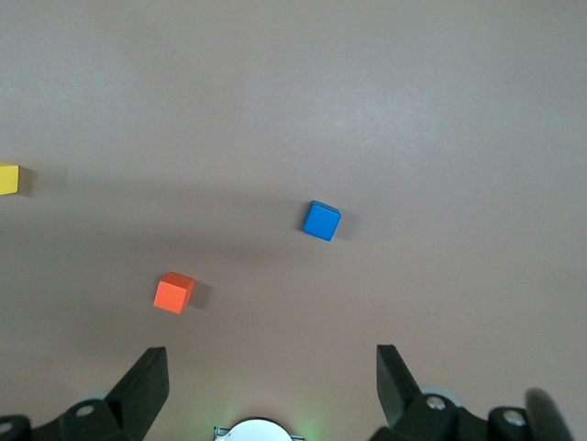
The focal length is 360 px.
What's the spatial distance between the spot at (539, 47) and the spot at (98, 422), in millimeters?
729
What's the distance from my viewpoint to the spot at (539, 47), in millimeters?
565
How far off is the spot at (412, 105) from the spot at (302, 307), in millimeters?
407
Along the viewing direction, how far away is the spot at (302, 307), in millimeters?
670
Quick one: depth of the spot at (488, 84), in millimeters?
579
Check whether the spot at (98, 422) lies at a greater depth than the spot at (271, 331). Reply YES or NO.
NO
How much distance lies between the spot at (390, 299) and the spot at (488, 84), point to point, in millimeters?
403
